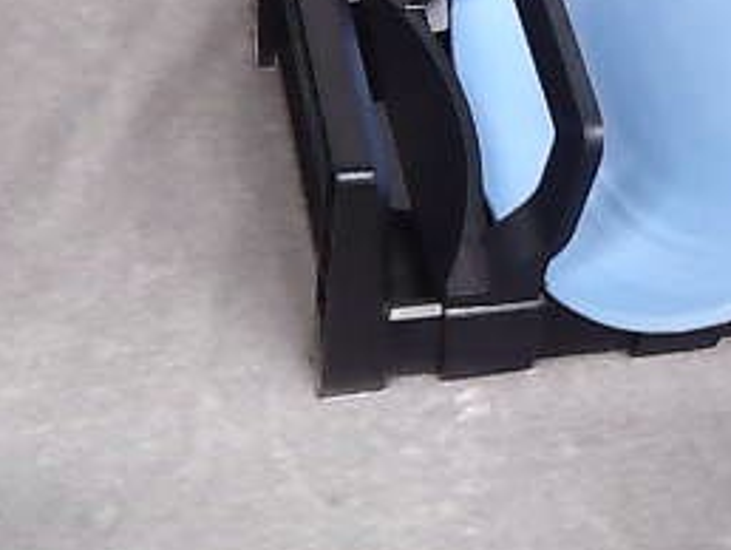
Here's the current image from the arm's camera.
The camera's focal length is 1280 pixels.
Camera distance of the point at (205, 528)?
Somewhere near 291 millimetres.
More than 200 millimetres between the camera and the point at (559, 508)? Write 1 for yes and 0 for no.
1
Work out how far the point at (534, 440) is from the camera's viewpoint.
309 millimetres, roughly.
